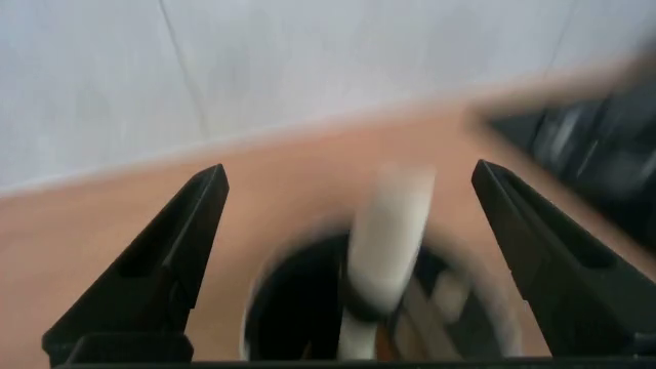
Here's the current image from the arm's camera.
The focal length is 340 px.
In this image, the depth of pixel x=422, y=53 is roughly 67.1 cm.
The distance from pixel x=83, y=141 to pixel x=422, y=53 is 67.3 cm.
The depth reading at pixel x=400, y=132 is 67.8 cm.
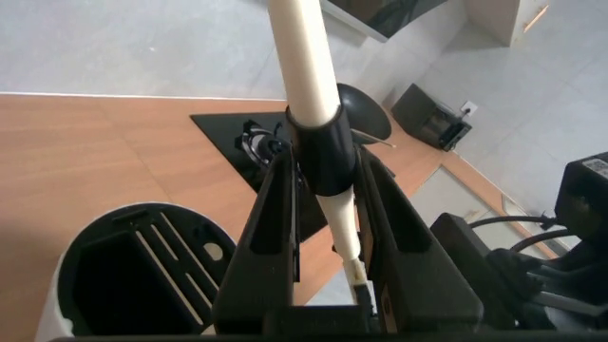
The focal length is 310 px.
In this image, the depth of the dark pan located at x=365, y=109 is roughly 115.7 cm.
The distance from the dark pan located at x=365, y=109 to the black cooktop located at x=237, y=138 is 57.0 cm.
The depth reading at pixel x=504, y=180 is 158.7 cm.
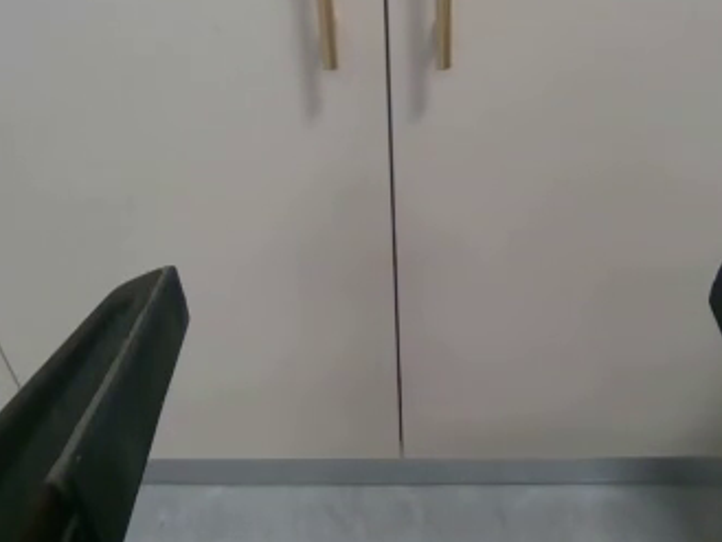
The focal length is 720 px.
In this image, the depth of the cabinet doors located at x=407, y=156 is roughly 58.7 cm.
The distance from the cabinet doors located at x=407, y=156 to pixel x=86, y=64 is 25.6 cm.
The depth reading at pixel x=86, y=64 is 56.0 cm.
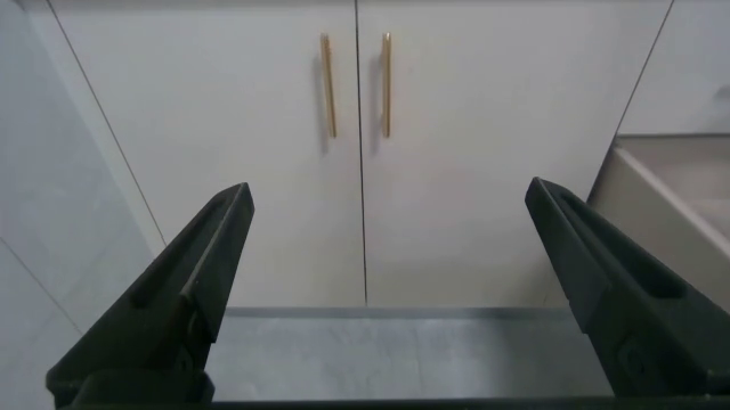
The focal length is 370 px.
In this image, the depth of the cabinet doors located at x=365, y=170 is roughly 63.0 cm.
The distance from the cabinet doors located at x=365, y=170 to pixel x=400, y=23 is 23.7 cm.
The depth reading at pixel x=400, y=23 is 48.2 cm.
